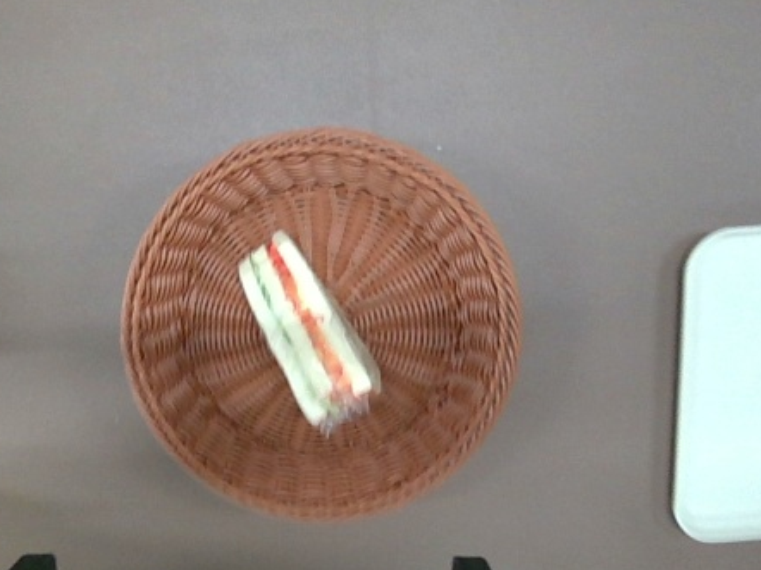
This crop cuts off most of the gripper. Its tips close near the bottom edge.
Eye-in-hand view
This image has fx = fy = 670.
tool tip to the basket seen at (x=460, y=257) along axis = 35.4cm
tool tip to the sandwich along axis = 29.1cm
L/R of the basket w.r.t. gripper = Right
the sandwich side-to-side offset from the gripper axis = Right by 1.1cm
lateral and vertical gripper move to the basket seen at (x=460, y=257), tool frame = Right by 12.8cm and up by 6.6cm
